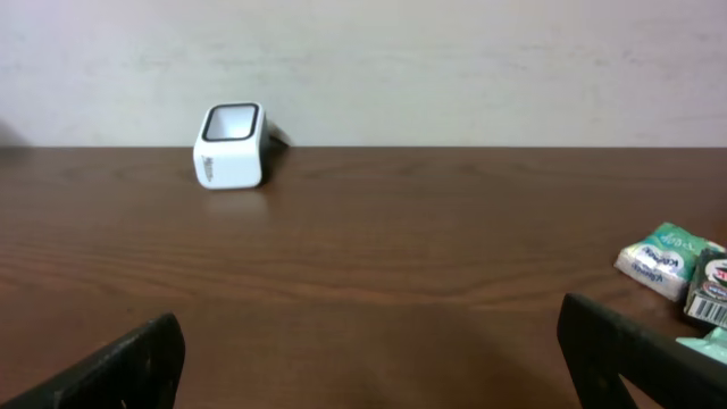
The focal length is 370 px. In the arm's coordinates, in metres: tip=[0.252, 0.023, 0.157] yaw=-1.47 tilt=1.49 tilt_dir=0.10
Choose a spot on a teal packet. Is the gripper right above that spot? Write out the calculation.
Teal packet: pixel (667, 256)
Going straight down, the gripper lands: below the picture
Gap right in the picture ≈ 0.264 m
Gap up in the picture ≈ 0.190 m
Picture right, in the arm's axes = (cos(yaw), sin(yaw)) = (cos(-1.47), sin(-1.47)) = (0.101, -0.995)
Picture up, in the arm's axes = (-sin(yaw), cos(yaw)) = (0.995, 0.101)
Move = gap right × picture right + gap up × picture up = 0.264 × (0.101, -0.995) + 0.190 × (0.995, 0.101) = (0.216, -0.243) m
Target = tip + move = (0.252, 0.023) + (0.216, -0.243) = (0.468, -0.220) m
Distance to move = √(0.216² + (-0.243)²) = 0.325 m
Lined up (within 0.02 m)? 0.325 ≥ 0.02, so no
